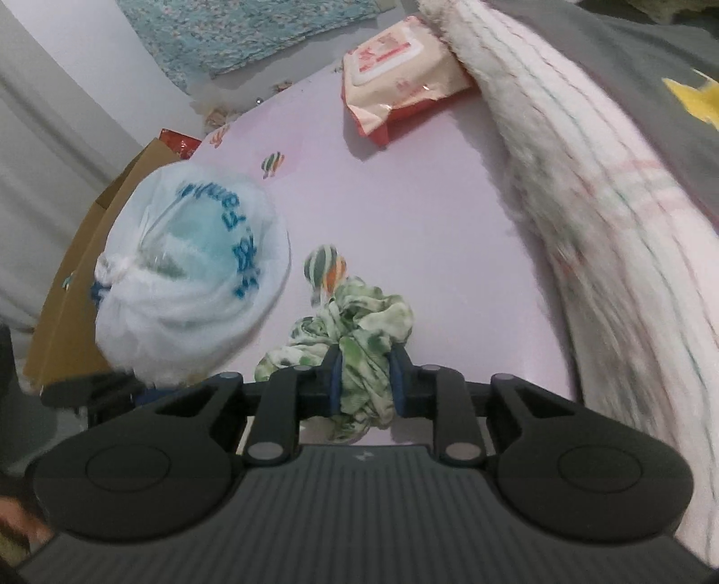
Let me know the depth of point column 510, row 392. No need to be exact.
8 cm

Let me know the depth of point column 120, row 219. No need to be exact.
25 cm

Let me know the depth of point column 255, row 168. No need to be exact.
41 cm

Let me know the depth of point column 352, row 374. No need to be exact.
13 cm

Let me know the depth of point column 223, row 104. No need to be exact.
170 cm

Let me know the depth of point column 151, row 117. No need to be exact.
137 cm

